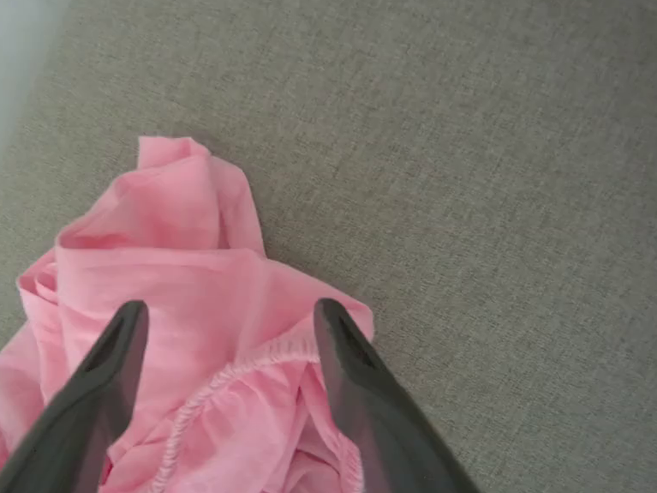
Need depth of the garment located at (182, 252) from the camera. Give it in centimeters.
16.0 centimeters
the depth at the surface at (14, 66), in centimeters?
31.9 centimeters
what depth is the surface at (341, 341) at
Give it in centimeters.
8.8 centimeters
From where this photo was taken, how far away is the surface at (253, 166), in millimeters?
209 millimeters
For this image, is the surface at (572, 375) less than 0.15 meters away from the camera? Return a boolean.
false
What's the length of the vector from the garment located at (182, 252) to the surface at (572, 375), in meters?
0.168 meters
